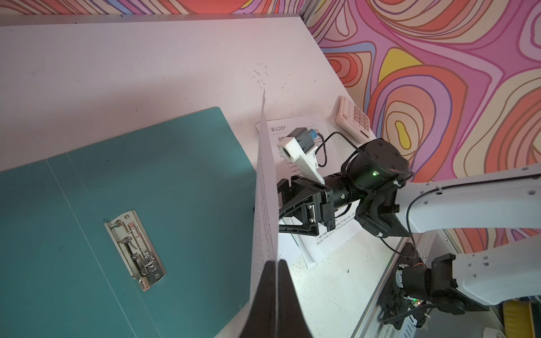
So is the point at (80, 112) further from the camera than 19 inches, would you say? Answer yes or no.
no

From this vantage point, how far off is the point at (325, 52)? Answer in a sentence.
That's 27.5 inches.

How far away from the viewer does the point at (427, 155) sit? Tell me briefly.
23.1 inches.

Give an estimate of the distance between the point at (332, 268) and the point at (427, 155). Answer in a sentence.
I'd say 18.5 inches.

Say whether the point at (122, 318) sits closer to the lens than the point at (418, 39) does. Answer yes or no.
yes

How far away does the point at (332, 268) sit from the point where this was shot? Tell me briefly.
Close to 15.3 inches.

